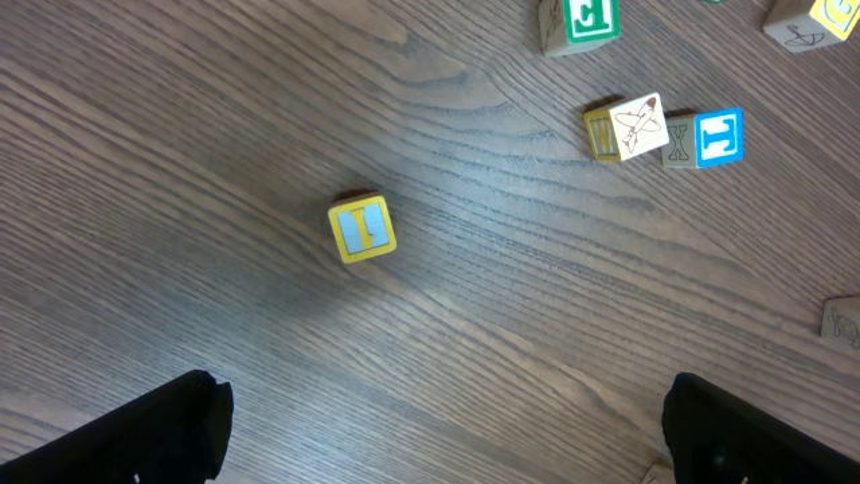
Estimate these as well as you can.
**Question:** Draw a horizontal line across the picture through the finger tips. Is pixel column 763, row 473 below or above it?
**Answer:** below

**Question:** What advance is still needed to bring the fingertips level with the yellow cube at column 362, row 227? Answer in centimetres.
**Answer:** 13.5 cm

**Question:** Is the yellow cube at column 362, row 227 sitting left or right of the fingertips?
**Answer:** left

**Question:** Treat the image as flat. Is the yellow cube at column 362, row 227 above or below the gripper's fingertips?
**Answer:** above

